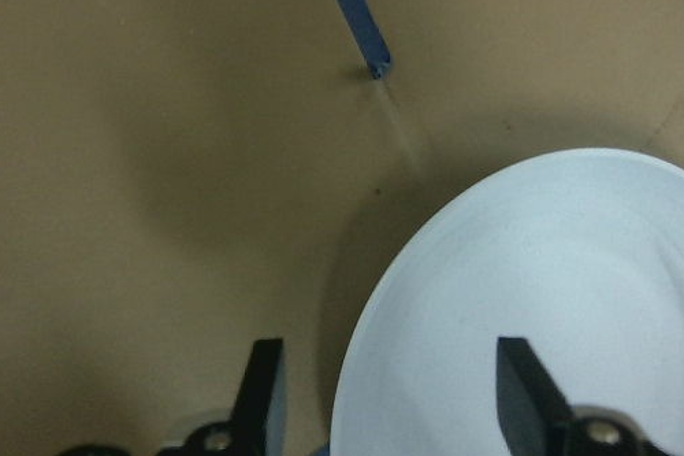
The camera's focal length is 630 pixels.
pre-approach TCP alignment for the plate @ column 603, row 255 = 98 mm to the right, 0 mm up
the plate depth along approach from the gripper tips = 108 mm
